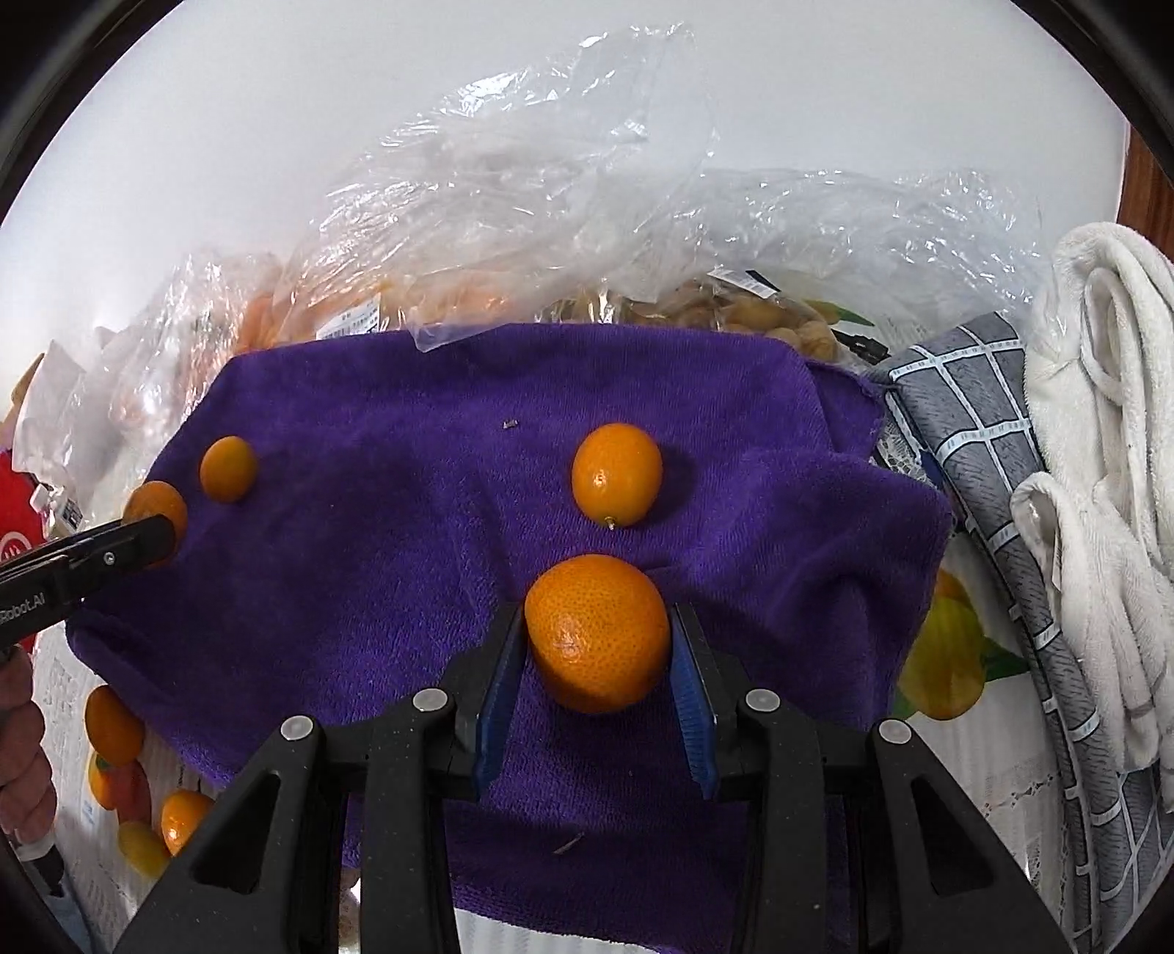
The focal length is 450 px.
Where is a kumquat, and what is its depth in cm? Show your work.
Location: (616, 472)
Edge pixels: (598, 524), (635, 426)
Size in pixels = sqrt((635 - 598)^2 + (524 - 426)^2) = 105 px
Real size ≈ 3.5 cm
Depth = focal length * real size / size in pixels = 450 * 3.5 / 105 = 15.0 cm
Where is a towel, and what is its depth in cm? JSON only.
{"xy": [412, 558], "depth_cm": 15.8}
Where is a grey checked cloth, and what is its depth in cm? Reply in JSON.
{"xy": [975, 455], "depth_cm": 13.5}
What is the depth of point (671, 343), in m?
0.180
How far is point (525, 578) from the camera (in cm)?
15.0
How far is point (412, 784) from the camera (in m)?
0.053
